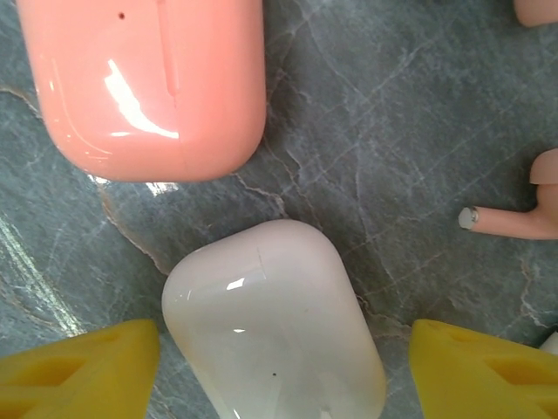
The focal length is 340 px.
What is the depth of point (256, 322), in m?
0.076
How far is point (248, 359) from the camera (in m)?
0.079
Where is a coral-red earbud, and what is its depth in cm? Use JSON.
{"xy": [514, 219], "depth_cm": 8.1}
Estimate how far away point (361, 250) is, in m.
0.090
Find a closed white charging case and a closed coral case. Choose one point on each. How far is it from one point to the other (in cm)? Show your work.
Closed white charging case: pixel (275, 327), depth ~ 7.6 cm
Closed coral case: pixel (144, 83), depth ~ 6.1 cm
Offset across the image ~ 5.4 cm
Depth offset = 7.6 - 6.1 = 1.5 cm
Total distance = sqrt(offset across the image**2 + depth offset**2) = sqrt(5.4**2 + 1.5**2) = 5.6 cm
